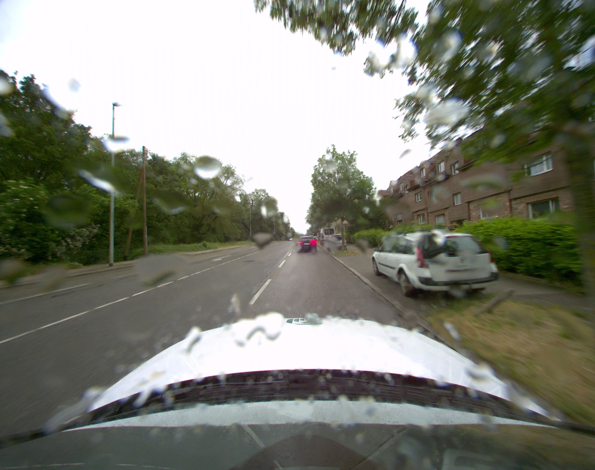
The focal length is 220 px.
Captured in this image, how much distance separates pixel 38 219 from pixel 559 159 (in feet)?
61.1

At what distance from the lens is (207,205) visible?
4607cm

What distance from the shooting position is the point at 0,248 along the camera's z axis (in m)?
10.2

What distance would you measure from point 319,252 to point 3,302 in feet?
55.3

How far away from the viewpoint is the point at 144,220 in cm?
2373

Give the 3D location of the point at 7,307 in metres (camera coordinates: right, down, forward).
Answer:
(-6.88, 1.70, 5.21)

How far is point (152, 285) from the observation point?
7.15m

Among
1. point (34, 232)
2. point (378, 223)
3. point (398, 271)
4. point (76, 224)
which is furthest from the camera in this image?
point (378, 223)

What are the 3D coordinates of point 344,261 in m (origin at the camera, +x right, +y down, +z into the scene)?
(2.33, 1.53, 12.15)

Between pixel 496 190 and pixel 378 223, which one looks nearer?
pixel 496 190

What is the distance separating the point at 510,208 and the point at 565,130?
1689 centimetres

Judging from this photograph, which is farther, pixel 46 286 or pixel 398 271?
pixel 46 286

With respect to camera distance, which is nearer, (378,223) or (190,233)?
(378,223)

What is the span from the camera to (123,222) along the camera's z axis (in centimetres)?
1533

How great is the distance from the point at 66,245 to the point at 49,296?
30.3 ft

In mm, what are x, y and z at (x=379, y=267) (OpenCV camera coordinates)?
(2654, 1136, 7598)

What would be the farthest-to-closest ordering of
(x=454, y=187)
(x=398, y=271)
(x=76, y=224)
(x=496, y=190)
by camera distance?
(x=454, y=187) → (x=496, y=190) → (x=76, y=224) → (x=398, y=271)

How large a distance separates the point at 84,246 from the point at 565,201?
21.4 m

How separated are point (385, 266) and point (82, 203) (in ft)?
58.6

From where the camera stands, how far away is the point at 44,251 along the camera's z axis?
1146cm

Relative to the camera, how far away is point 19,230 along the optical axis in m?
10.8

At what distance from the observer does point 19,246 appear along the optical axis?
417 inches

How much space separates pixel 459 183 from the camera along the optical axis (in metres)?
19.7
